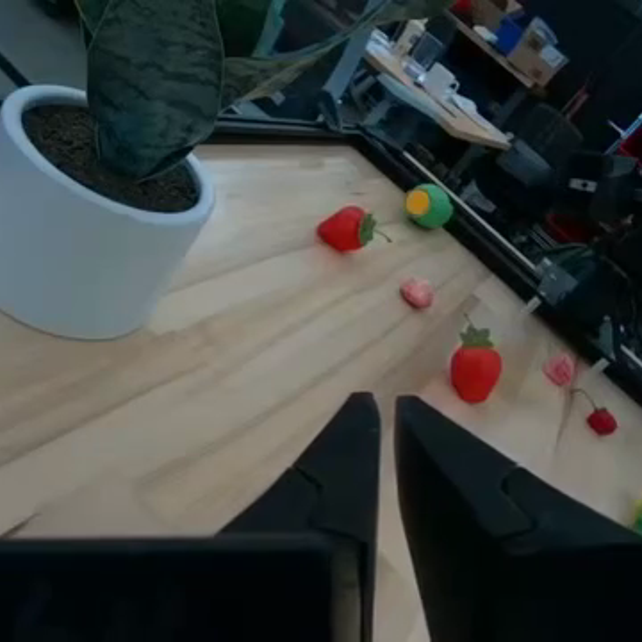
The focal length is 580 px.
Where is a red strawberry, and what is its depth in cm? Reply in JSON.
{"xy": [477, 362], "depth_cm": 44.1}
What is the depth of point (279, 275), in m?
0.415
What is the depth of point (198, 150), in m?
0.482
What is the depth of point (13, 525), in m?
0.194
